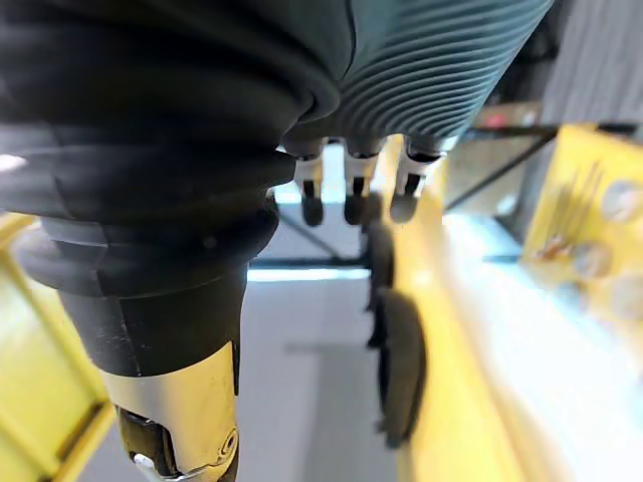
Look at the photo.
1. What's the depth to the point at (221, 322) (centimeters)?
approximately 7.8 cm
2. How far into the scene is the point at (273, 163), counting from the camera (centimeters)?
approximately 6.6 cm
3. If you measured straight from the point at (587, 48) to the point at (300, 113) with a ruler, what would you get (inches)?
approximately 51.1 in
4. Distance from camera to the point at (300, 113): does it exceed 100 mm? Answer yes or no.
no
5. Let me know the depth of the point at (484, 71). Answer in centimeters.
approximately 7.6 cm
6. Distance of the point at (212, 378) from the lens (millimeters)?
approximately 84 mm
